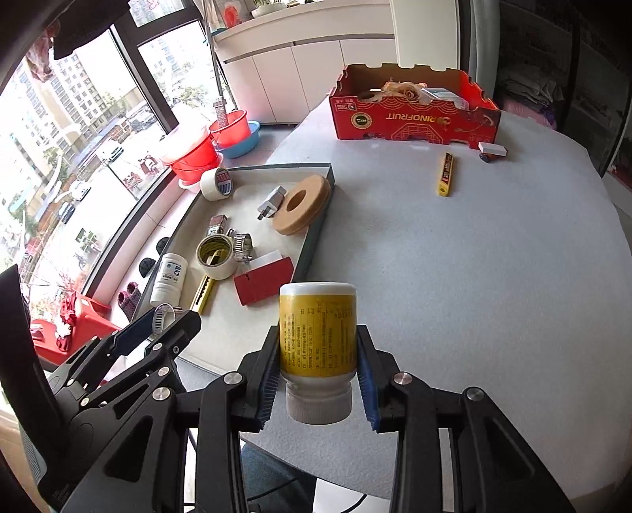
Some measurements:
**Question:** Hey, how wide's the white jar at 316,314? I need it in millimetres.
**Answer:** Somewhere near 32 millimetres.

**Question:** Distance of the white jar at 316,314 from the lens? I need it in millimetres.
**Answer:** It's roughly 95 millimetres from the lens.

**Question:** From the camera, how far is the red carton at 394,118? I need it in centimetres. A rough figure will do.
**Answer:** The depth is 33 centimetres.

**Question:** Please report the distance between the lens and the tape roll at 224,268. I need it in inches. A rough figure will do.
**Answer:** Depth: 10 inches.

